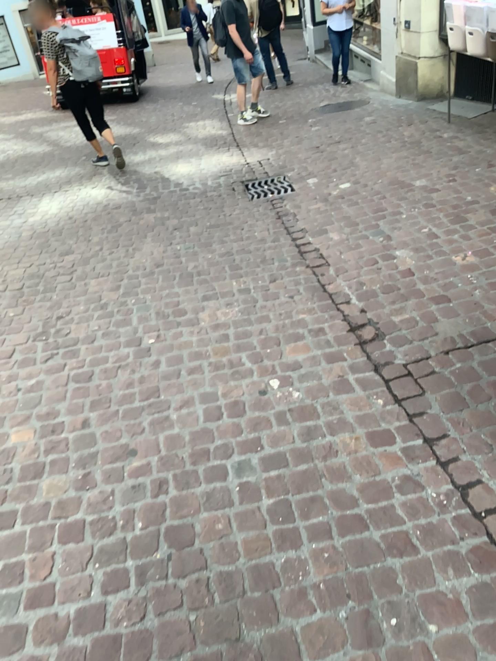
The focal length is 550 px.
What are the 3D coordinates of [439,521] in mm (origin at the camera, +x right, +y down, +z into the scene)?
(575, 593, 1651)

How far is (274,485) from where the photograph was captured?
1.85 metres

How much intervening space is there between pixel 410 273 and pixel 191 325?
1.18 metres

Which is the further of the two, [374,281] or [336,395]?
[374,281]

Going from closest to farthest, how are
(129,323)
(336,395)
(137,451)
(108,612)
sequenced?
(108,612) < (137,451) < (336,395) < (129,323)

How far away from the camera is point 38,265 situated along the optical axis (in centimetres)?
362

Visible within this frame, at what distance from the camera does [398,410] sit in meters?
2.08

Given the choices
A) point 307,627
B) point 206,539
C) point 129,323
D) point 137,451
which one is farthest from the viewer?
point 129,323

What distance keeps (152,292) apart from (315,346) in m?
1.08

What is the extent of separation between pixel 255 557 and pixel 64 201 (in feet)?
13.0

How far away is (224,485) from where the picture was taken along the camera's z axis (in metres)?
1.87

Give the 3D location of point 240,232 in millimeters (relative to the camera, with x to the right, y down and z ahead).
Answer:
(-44, -614, 3730)

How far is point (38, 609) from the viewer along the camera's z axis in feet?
5.11

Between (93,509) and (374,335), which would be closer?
(93,509)

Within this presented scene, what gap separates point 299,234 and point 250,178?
4.37 ft

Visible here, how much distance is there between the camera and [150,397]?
91.0 inches

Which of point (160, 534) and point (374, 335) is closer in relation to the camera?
point (160, 534)

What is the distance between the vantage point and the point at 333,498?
1.77m

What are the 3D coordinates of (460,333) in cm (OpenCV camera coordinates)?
(92, 4, 239)

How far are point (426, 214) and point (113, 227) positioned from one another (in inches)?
86.1

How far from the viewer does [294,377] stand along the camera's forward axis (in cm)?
232

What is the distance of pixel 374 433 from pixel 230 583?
0.75 meters

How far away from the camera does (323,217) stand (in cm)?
376
